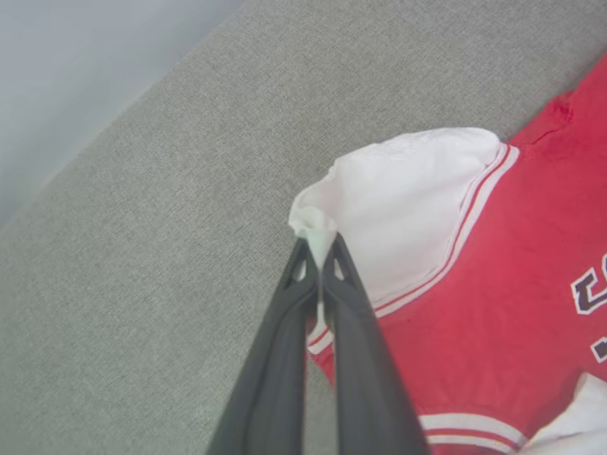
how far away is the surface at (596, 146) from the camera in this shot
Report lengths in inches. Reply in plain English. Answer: The depth is 7.4in.
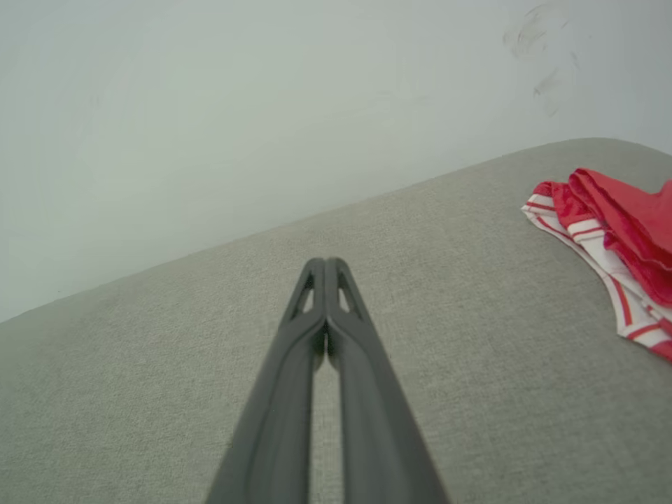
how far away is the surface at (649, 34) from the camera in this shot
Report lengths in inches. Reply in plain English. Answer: The depth is 21.3in.
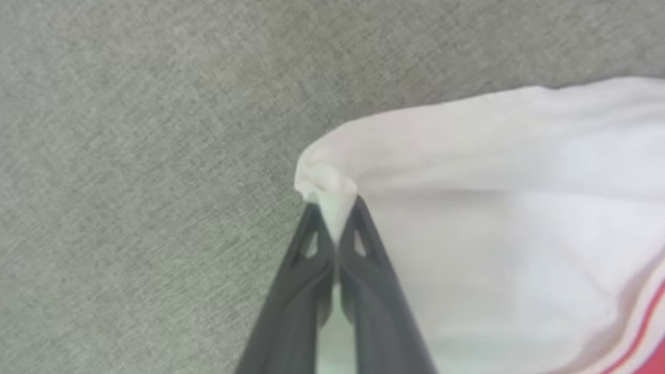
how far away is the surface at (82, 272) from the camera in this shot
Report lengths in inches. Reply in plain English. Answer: The depth is 5.4in.
